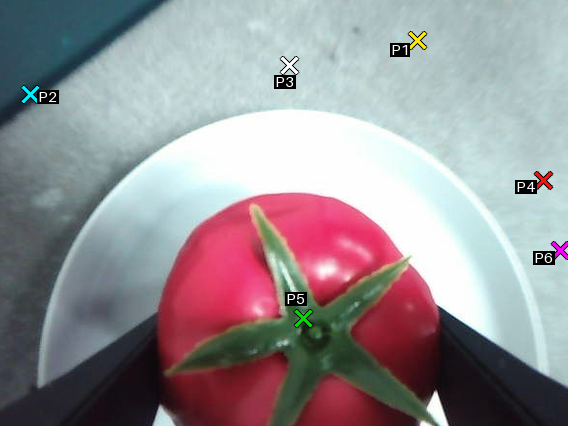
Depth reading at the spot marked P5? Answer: around 0.101 m
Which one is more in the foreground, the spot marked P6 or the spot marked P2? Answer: the spot marked P2
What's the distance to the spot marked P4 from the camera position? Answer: around 0.236 m
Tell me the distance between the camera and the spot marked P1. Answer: around 0.248 m
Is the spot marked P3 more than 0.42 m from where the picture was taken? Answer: no
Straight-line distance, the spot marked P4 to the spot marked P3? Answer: around 0.150 m
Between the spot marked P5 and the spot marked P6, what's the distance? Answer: around 0.185 m
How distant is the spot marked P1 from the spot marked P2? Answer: around 0.196 m
